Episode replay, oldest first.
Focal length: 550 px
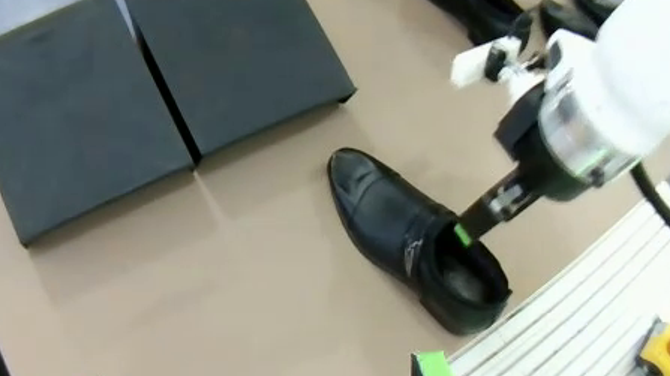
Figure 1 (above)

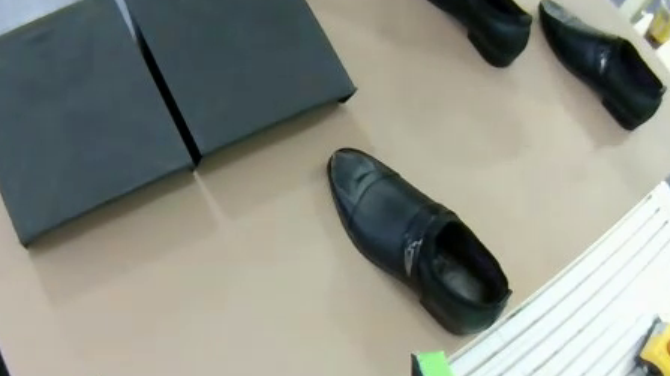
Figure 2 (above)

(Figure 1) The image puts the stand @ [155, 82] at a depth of 0.637 m.
